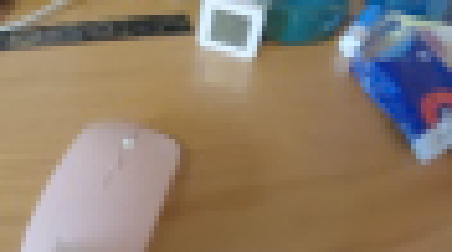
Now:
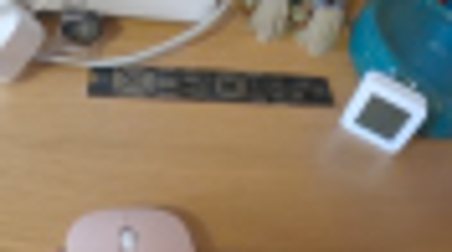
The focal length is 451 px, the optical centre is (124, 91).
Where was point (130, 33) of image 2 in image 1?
[22, 6]
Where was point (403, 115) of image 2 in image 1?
[245, 22]
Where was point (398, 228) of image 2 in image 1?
[258, 112]
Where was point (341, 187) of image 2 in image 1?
[200, 87]
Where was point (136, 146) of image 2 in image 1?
[29, 79]
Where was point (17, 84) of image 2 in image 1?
out of view
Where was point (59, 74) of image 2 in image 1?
out of view
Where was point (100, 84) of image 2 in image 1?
out of view
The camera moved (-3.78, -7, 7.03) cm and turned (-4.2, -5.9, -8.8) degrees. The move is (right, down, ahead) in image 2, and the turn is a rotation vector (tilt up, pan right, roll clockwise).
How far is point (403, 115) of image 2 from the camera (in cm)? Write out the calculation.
Match in image 1: (245, 22)
Lens distortion: too large to triangulate
Estimated depth ≈ 22.8 cm
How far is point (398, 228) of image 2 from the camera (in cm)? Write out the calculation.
Match in image 1: (258, 112)
Lens distortion: too large to triangulate
Estimated depth ≈ 21.4 cm
